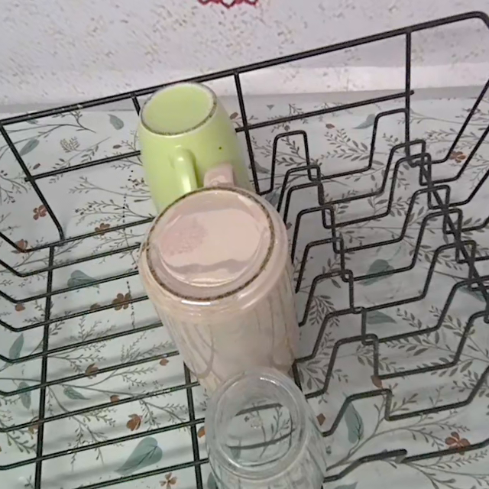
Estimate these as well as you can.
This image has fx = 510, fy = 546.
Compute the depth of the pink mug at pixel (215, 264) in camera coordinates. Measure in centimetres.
27.2
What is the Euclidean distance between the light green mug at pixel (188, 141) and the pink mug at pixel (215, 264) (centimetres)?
11.5
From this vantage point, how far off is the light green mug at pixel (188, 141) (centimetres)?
35.5
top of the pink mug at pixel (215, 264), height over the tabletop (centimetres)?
14.7
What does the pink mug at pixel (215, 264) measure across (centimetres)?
7.6
